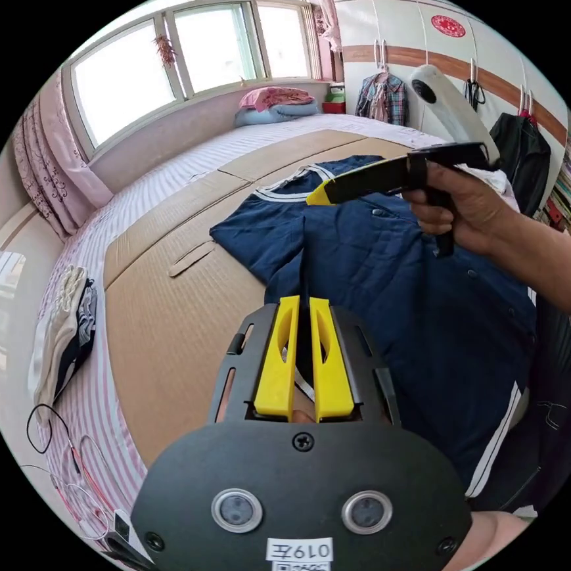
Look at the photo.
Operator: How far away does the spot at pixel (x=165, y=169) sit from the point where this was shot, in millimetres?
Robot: About 1250 millimetres
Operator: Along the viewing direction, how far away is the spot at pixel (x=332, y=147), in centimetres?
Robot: About 76.1 centimetres
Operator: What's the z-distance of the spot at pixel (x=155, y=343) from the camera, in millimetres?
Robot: About 303 millimetres
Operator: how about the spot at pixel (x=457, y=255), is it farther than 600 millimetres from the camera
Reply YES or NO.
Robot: NO
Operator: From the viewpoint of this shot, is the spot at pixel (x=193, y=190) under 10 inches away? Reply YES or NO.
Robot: NO
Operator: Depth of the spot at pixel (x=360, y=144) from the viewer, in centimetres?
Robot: About 77.9 centimetres
